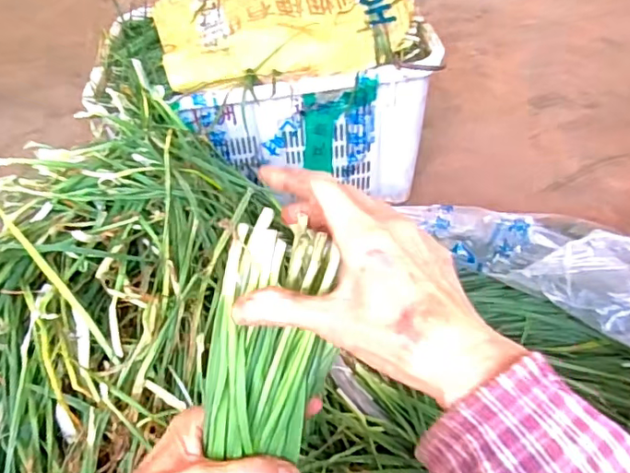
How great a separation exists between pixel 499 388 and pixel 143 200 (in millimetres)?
580

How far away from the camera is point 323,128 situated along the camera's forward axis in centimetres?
106.1

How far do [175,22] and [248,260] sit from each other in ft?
3.12

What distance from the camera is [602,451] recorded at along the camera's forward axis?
233mm

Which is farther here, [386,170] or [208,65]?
[386,170]

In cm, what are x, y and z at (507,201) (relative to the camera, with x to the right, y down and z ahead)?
(47.4, -8.7, 134.9)

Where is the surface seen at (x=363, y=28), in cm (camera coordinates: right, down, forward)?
(8.8, -37.8, 97.3)

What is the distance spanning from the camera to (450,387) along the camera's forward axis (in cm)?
24.4

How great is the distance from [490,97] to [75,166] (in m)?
1.37

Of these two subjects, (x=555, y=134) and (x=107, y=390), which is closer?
(x=107, y=390)

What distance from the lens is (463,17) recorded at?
2236mm

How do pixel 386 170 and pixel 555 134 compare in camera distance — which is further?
pixel 555 134

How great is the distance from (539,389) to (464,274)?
0.69 metres

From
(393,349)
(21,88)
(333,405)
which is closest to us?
(393,349)

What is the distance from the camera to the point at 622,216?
4.192 ft

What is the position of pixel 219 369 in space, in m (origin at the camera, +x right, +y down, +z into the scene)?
(-0.056, 0.077, 0.308)

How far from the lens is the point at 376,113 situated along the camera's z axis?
106.8cm

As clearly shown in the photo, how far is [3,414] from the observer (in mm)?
605

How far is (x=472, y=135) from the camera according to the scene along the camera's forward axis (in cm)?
148.2

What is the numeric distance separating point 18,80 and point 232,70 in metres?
1.28

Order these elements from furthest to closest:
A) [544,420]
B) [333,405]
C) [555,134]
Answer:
[555,134] > [333,405] > [544,420]

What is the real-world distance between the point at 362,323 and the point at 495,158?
123.6cm

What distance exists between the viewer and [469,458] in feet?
0.79
